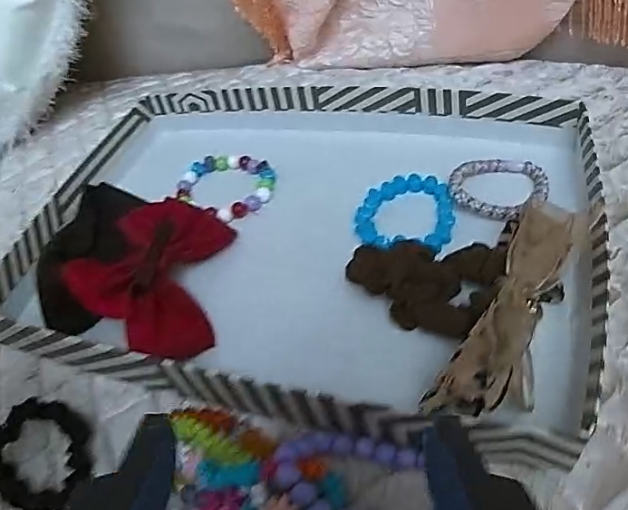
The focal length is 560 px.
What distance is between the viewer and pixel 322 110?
0.385 metres

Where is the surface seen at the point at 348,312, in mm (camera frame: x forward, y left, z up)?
(276, -17, -29)

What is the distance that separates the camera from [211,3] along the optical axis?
53.0 centimetres

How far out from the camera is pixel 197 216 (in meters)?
0.320

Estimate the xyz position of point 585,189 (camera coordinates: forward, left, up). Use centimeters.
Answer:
(28.1, -14.9, 3.7)

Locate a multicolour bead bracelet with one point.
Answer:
(227, 188)

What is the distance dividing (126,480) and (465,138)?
326 millimetres

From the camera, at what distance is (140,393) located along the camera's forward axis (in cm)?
26.4

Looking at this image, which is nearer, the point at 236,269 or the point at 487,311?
the point at 487,311

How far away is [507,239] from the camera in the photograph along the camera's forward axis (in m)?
0.281

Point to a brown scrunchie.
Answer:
(414, 282)

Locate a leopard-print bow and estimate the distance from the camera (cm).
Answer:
[514,322], 21.6 cm

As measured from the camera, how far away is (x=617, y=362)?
0.744ft

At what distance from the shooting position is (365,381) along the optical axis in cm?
24.5

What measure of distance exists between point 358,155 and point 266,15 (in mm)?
210

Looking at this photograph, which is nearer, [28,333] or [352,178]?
[28,333]

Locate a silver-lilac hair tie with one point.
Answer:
(497, 186)

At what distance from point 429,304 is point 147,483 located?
0.184 m

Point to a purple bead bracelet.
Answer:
(360,490)

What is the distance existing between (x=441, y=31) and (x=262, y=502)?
0.386 meters

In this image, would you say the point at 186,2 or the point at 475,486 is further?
the point at 186,2

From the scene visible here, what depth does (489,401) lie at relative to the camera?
0.659 feet

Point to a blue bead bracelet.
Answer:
(400, 210)
